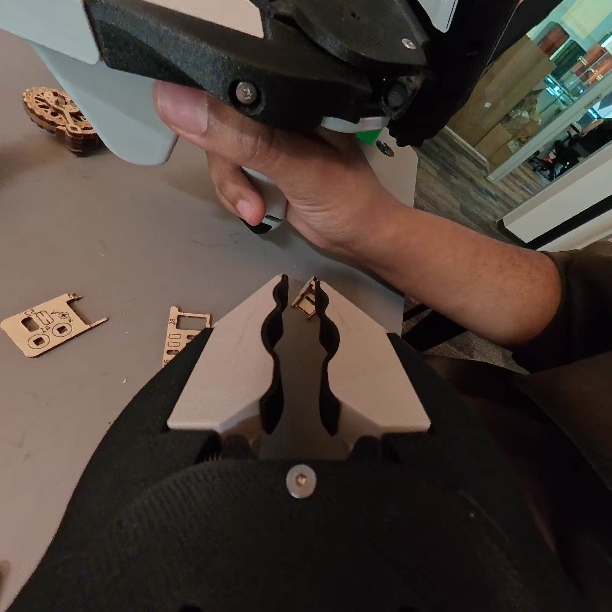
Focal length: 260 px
> What's the distance to the spot at 550,33 from the camera position? (Unit: cm)
It's about 335.8 cm away.
> What's the distance to the spot at 232,413 from the camera position? (Unit: cm)
It's about 6.6 cm away.
> What's the distance to the spot at 401,247 from the camera position? (Unit: cm)
It's about 18.0 cm away.
> What's the distance to the spot at 579,304 from the camera position? (Unit: cm)
It's about 21.0 cm away.
> What's the distance to the spot at 328,277 from the camera position? (Unit: cm)
It's about 22.1 cm away.
> What's the distance to the spot at 78,77 from the camera position? (Unit: cm)
It's about 8.0 cm away.
> Depth of the spot at 540,447 from the viewer? (Unit: cm)
The depth is 17.7 cm.
> Say how far the spot at 579,304 is from the spot at 540,447. (Unit: cm)
roughly 12.1 cm
